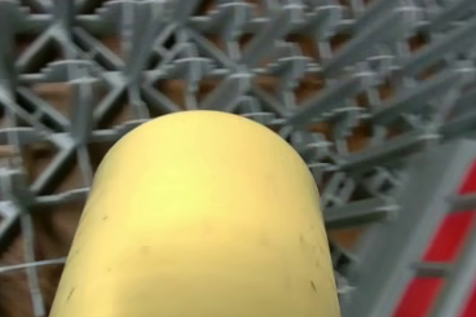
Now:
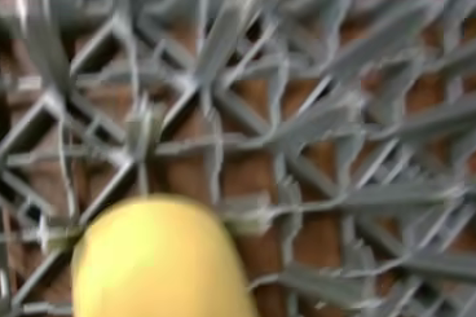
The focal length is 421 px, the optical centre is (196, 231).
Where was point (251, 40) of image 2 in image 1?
[169, 48]
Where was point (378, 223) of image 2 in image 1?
hidden
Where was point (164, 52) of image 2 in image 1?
[98, 55]
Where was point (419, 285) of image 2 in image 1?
hidden
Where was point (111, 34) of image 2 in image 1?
[52, 38]
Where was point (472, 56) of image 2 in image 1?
[339, 60]
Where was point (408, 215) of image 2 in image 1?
hidden
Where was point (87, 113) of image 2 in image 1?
[32, 102]
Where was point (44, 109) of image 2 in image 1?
out of view
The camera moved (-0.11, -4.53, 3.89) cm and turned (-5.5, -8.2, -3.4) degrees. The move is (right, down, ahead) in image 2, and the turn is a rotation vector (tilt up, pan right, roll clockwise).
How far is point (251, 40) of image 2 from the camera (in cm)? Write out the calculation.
In image 1: (169, 48)
Lens distortion: small
Corrected for the turn = (169, 48) rotated by (5.5, 8.2, 3.4) degrees = (242, -3)
Disparity in y = -3 - 40 = -43 px
Pixels from centre = -3 - 231 = -234 px
Depth = (focal length * move down - pixels from centre * move ahead) / disparity = (421 * (-4.53) - (-234) * 3.89) / (-43) = (-1907.13 - (-910.26)) / (-43) = -996.87 / (-43) = 23.2 cm
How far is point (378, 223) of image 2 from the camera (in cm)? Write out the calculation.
In image 1: hidden, so can't triangulate
Depth: about 24.4 cm
